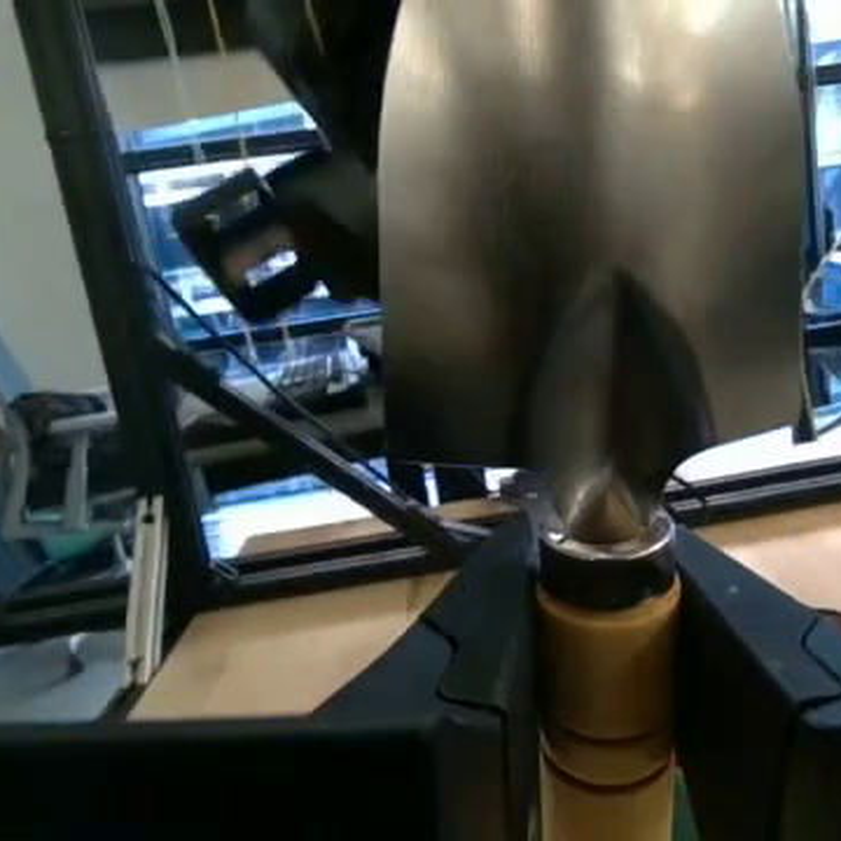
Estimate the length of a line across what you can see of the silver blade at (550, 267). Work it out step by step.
Real size ≈ 4.7 cm
Opposite edges: (381, 267), (800, 267)
Size in pixels = 800 − 381 = 419 px
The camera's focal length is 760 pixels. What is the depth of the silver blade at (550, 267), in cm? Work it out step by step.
Depth = focal length × real size ÷ size in pixels = 760 × 4.7 ÷ 419 = 8.5 cm
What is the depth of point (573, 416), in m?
0.084
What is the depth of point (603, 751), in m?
0.087
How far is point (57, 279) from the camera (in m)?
2.944
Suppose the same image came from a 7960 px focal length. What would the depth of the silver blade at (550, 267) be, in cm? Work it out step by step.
Depth = focal length × real size ÷ size in pixels = 7960 × 4.7 ÷ 419 = 89.3 cm
